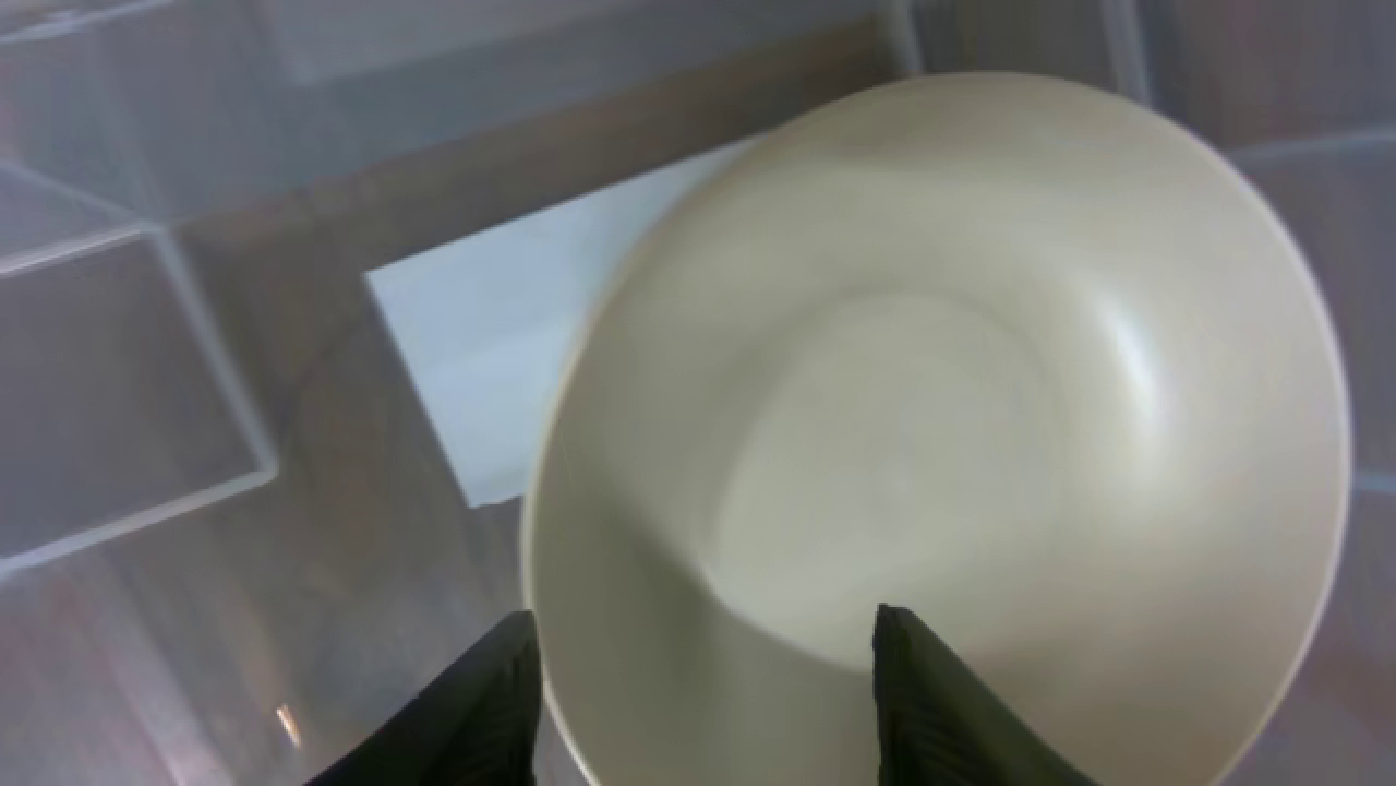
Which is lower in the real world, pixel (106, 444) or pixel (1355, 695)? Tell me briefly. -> The one that's lower is pixel (106, 444).
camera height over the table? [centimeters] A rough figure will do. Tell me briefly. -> The camera is 21cm above the table.
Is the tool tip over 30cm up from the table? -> No
